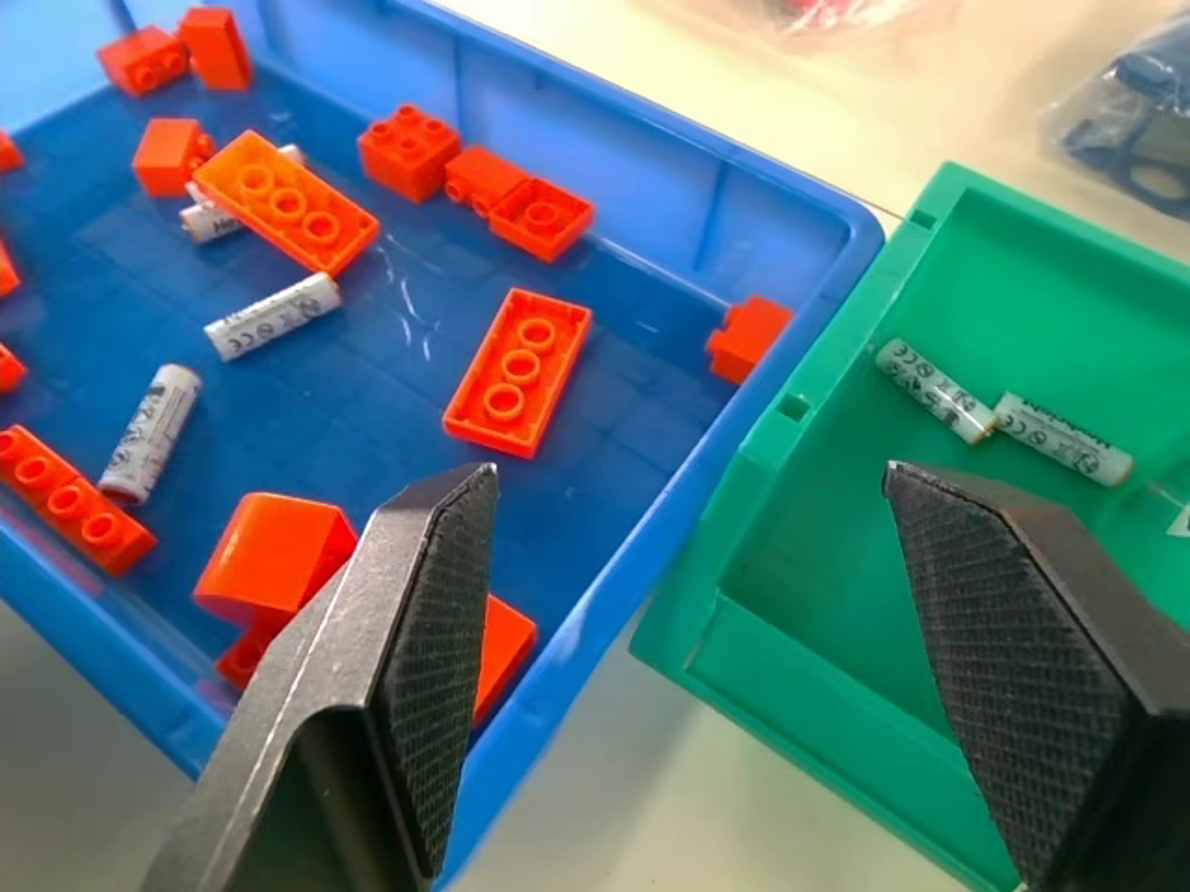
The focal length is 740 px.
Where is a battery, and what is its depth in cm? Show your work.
Pixel: (134, 469)
Opposite edges: (131, 422), (174, 445)
Size in pixels = √((174 - 131)² + (445 - 422)²) = 49 px
True size ≈ 1.4 cm
Depth = focal length · true size / size in pixels = 740 · 1.4 / 49 = 21.1 cm
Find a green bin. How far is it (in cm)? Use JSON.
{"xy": [1038, 274], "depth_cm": 22.3}
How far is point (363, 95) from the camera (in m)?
0.31
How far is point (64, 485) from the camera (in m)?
0.21
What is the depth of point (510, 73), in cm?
26.1
